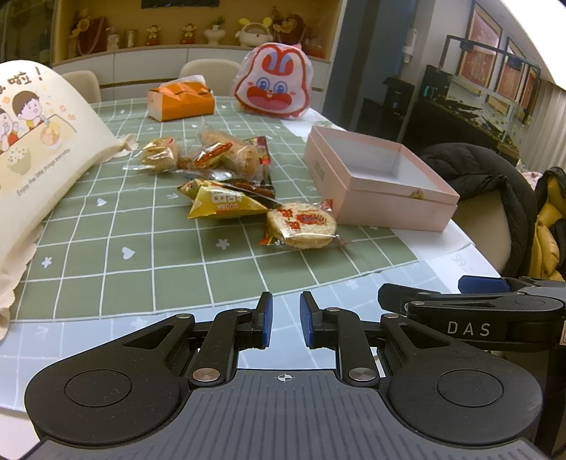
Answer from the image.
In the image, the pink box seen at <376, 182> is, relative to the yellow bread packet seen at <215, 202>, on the right.
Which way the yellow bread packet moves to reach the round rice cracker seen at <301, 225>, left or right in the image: right.
